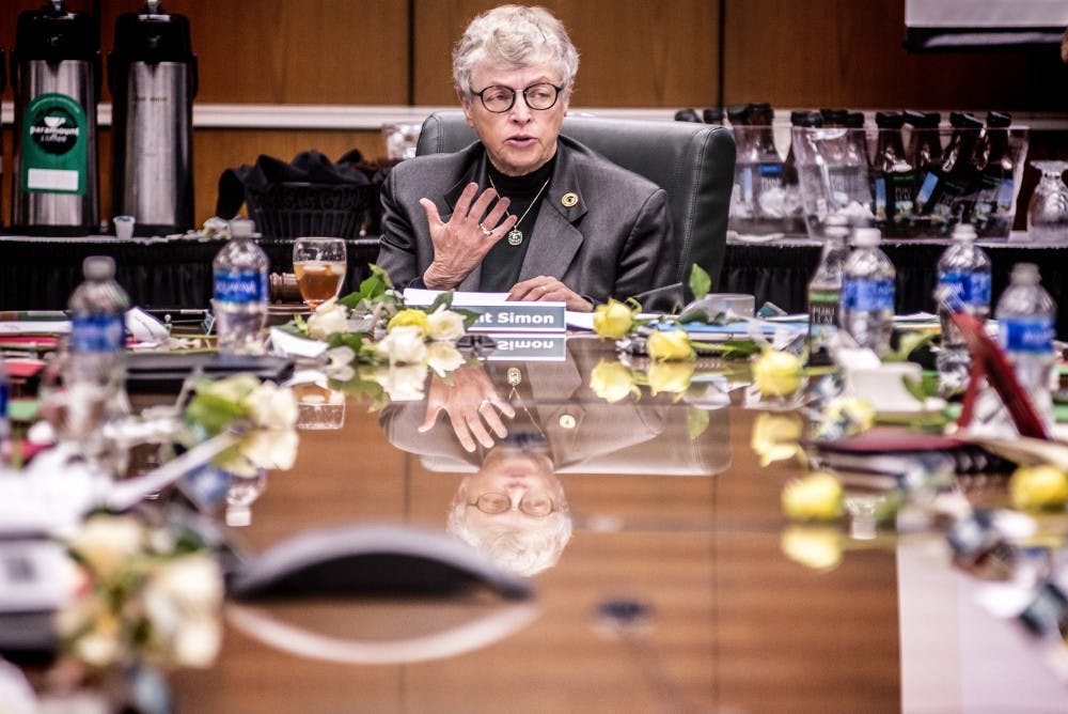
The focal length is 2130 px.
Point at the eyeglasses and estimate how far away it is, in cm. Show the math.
Location: (508, 96)
Edges: (476, 96), (559, 94)
Span in the image = √((559 − 476)² + (96 − 94)²) = 83 px
Real span ≈ 14.5 cm
Distance = focal length × real span ÷ span in the image = 2130 × 14.5 ÷ 83 = 372.1 cm
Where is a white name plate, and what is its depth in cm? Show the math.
Location: (518, 317)
Edges: (465, 309), (563, 317)
Span in the image = √((563 − 465)² + (317 − 309)²) = 98 px
Real span ≈ 15.0 cm
Distance = focal length × real span ÷ span in the image = 2130 × 15.0 ÷ 98 = 326.0 cm
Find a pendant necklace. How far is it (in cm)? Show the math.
Location: (515, 229)
Edges: (511, 245), (549, 176)
Span in the image = √((549 − 511)² + (245 − 176)²) = 79 px
Real span ≈ 14.2 cm
Distance = focal length × real span ÷ span in the image = 2130 × 14.2 ÷ 79 = 382.9 cm
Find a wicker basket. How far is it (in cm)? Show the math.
Location: (309, 210)
Edges: (249, 210), (365, 208)
Span in the image = √((365 − 249)² + (210 − 208)²) = 116 px
Real span ≈ 24.1 cm
Distance = focal length × real span ÷ span in the image = 2130 × 24.1 ÷ 116 = 442.5 cm
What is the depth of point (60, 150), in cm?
439.8
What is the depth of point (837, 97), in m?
5.554
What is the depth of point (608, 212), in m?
3.794
